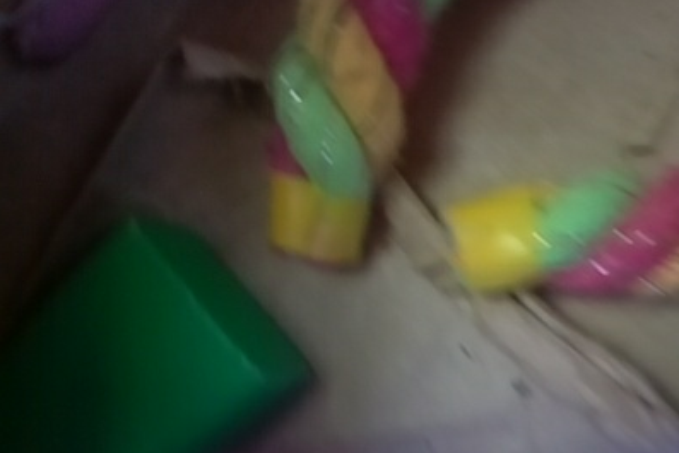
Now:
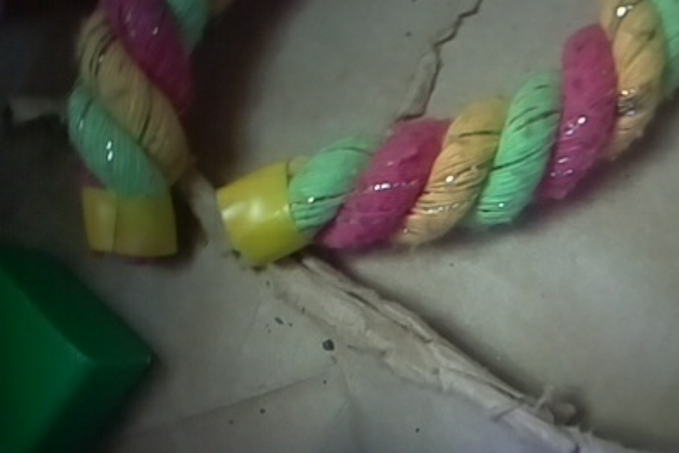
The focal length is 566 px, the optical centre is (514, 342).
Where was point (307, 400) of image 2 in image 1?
[485, 444]
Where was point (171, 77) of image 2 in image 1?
[406, 64]
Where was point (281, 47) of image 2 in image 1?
[503, 42]
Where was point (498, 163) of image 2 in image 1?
out of view
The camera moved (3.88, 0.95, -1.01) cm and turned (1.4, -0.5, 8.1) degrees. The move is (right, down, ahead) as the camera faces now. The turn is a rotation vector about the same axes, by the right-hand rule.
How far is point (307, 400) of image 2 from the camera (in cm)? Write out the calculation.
Same point in image 1: (485, 444)
Lens distortion: small
With the camera's turn undone = (485, 444) rotated by (-1.4, 0.5, -8.1) degrees = (506, 461)
Shift in x = 506 - 307 = 199 px
Pixels from centre = 506 - 514 = -8 px
Depth = (focal length * move right - pixels from centre * move ahead) / shift = (566 * 3.88 - (-8) * (-1.01)) / 199 = (2196.08 - 8.08) / 199 = 2188 / 199 = 11.0 cm
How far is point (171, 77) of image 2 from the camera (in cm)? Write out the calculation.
Same point in image 1: (406, 64)
Lens distortion: too large to triangulate
Depth by eye ≈ 9.3 cm
